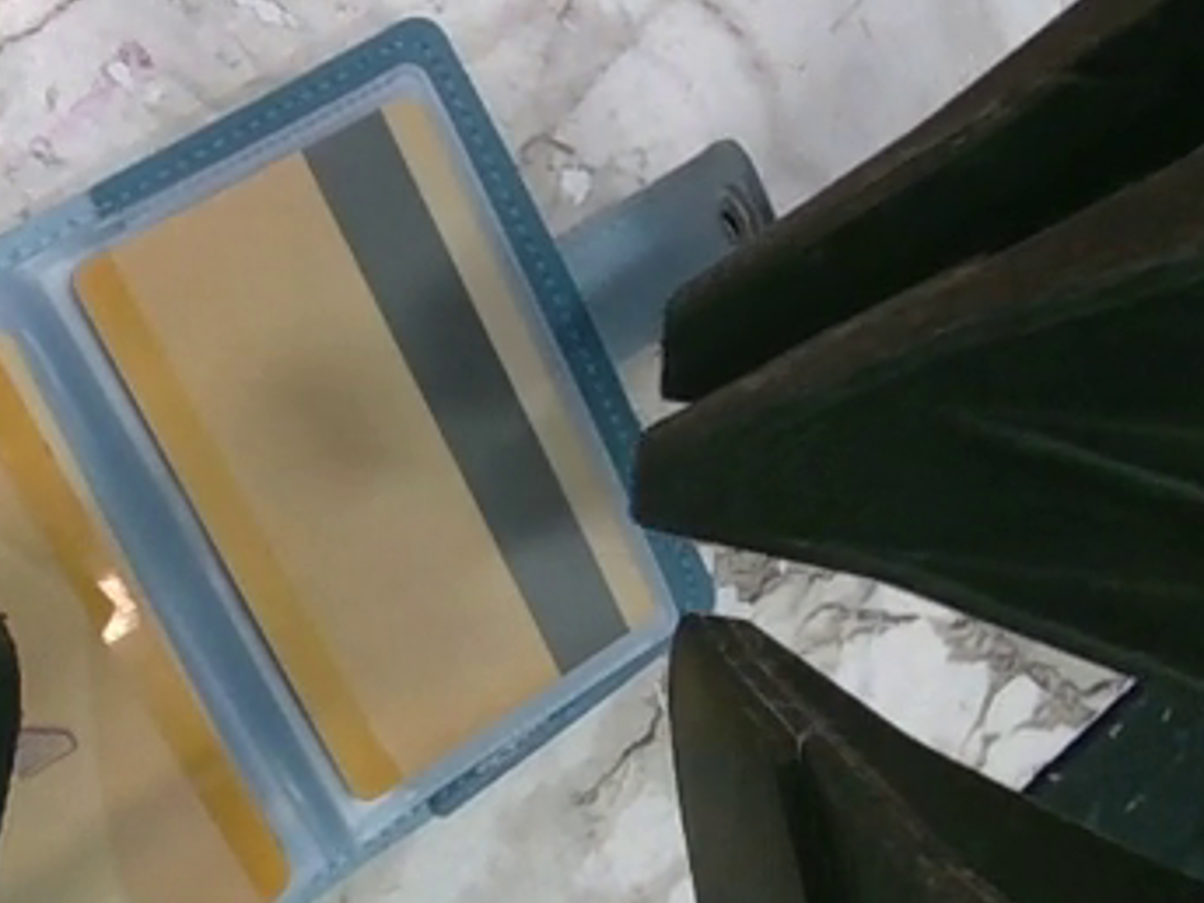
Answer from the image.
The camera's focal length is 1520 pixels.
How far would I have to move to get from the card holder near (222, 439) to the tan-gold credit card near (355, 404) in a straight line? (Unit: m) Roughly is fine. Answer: Around 0.02 meters, point to point.
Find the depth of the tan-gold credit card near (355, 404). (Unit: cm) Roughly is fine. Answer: Somewhere near 21 centimeters.
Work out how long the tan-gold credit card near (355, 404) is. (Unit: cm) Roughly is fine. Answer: I'd guess 9 centimeters.
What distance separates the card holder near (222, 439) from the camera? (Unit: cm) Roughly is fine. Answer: I'd estimate 20 centimeters.
